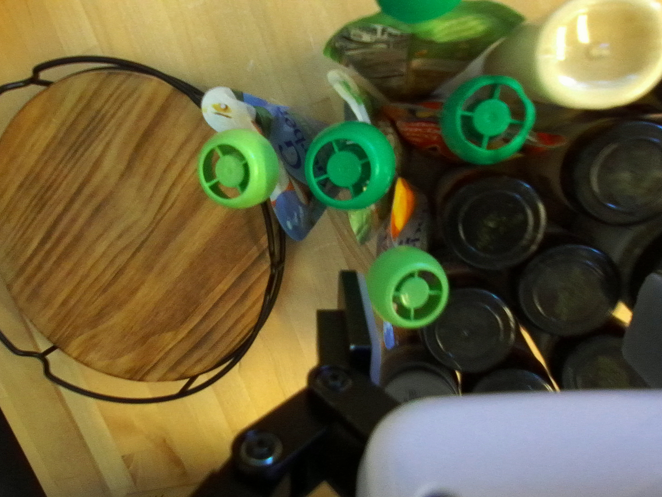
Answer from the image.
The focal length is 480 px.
Less than 0.3 m from the camera: is that where the pouch caps seen at (231, 170) is? True or false? -> True
Less than 0.5 m from the camera: is that where the brown round tray seen at (128, 230) is? True or false? -> True
Less than 0.1 m from the camera: is that where the jar lids seen at (496, 220) is? True or false? -> False
Less than 0.3 m from the camera: is that where point (584, 207) is? True or false? -> True
Less than 0.9 m from the camera: is that where point (172, 372) is? True or false? -> True
